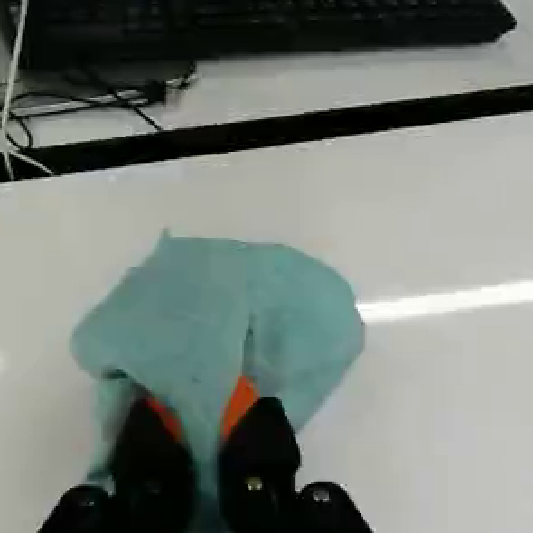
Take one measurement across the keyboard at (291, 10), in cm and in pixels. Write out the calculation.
Physical size ≈ 42.8 cm
Edge pixels: (28, 18), (501, 5)
Size in the image = sqrt((501 - 28)^2 + (18 - 5)^2) = 473 px
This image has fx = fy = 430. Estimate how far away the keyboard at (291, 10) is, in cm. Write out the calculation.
Depth = focal length * physical size / size in the image = 430 * 42.8 / 473 = 38.9 cm
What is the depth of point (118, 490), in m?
0.119
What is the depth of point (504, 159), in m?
0.359
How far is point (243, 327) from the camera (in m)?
0.142
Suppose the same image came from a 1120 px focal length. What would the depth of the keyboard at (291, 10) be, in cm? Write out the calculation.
Depth = focal length * physical size / size in the image = 1120 * 42.8 / 473 = 101.3 cm
